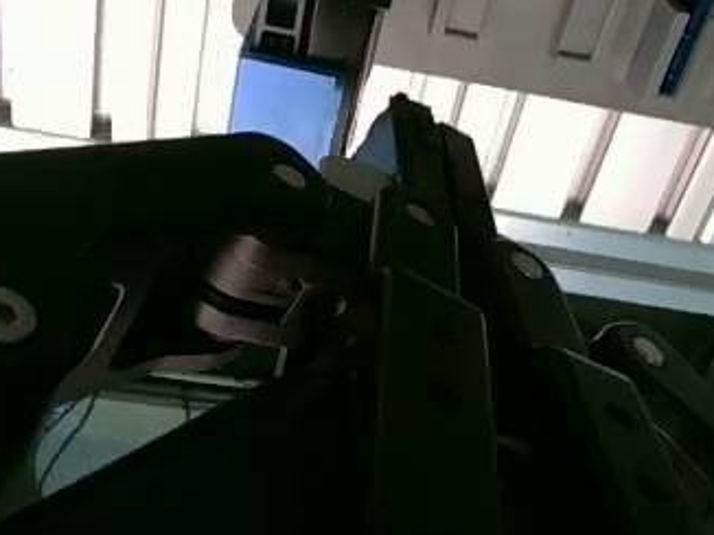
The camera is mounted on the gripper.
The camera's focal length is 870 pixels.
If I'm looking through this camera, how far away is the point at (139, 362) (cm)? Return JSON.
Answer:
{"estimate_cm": 11}
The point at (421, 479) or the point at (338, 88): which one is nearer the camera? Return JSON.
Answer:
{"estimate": "point at (421, 479)"}
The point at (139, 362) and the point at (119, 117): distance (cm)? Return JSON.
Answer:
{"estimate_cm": 26}
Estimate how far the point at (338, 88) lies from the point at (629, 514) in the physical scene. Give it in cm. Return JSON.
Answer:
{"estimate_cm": 11}
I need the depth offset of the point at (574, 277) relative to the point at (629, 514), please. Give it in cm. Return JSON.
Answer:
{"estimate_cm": 30}
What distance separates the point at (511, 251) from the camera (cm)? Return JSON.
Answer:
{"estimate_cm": 13}
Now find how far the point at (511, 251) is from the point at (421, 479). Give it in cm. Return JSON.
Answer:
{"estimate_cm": 6}
